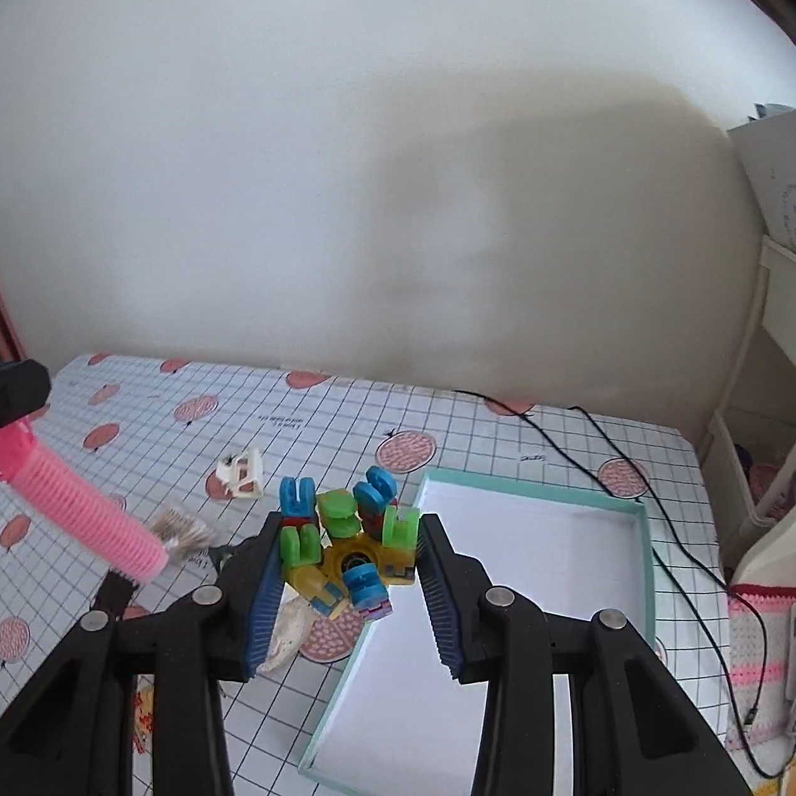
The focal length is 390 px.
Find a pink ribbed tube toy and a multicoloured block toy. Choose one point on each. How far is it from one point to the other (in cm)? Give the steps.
Pink ribbed tube toy: pixel (27, 475), depth ≈ 10.9 cm
Multicoloured block toy: pixel (374, 538), depth ≈ 10.2 cm
Offset across the image ≈ 12.9 cm
Depth offset = 10.9 - 10.2 = 0.7 cm
Total distance = √(offset across the image² + depth offset²) = √(12.9² + 0.7²) = 12.9 cm
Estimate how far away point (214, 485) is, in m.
0.427
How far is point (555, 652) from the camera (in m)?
0.062
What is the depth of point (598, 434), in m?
0.405
